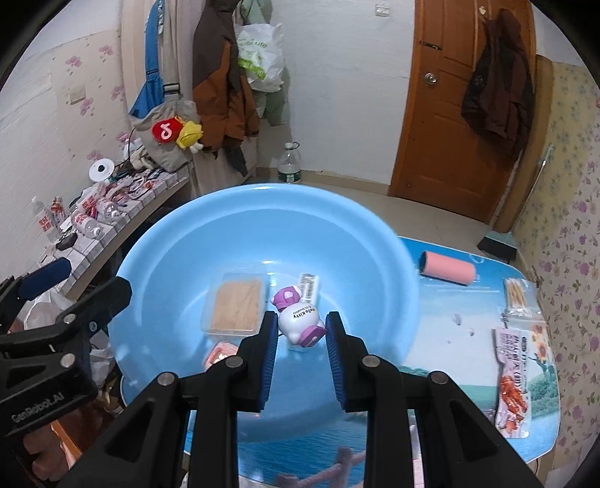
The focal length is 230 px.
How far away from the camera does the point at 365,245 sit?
21.9 cm

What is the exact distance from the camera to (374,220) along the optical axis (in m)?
0.214

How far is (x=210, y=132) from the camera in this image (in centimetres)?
81.2

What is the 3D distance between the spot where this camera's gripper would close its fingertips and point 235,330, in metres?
0.110

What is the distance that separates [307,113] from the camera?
4.188 feet

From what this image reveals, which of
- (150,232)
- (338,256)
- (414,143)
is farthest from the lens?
(414,143)

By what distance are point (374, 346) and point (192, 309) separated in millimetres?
196

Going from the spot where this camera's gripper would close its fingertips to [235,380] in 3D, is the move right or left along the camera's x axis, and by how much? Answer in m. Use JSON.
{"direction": "left", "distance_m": 0.023}

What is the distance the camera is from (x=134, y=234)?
0.817 m

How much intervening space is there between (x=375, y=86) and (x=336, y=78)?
23.9 centimetres

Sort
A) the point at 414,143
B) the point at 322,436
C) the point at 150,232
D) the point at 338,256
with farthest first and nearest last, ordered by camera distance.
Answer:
1. the point at 414,143
2. the point at 338,256
3. the point at 150,232
4. the point at 322,436

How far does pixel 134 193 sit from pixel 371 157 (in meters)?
1.383

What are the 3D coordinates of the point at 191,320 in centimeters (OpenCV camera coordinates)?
(-12.0, 6.9, 22.5)

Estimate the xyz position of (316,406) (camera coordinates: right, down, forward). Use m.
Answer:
(0.008, 0.076, 0.099)

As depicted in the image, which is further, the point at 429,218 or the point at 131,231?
the point at 429,218

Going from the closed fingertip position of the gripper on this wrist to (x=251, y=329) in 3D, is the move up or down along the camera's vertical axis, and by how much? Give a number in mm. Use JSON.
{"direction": "down", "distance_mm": 33}

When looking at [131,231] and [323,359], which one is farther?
[131,231]

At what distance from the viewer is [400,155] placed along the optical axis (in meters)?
1.291

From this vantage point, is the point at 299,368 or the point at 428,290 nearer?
the point at 299,368

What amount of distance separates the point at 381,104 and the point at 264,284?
1.392 m

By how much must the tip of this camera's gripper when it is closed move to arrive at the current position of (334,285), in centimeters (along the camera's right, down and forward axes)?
(3.6, -0.5, 12.5)

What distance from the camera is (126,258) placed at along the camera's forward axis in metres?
0.169

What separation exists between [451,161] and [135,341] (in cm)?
169.1

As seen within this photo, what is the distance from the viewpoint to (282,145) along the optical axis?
1.485 meters

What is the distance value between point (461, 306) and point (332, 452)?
0.241 metres

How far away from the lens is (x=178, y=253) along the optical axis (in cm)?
22.4

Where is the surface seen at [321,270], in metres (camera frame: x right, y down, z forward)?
(0.024, 0.015, 0.264)
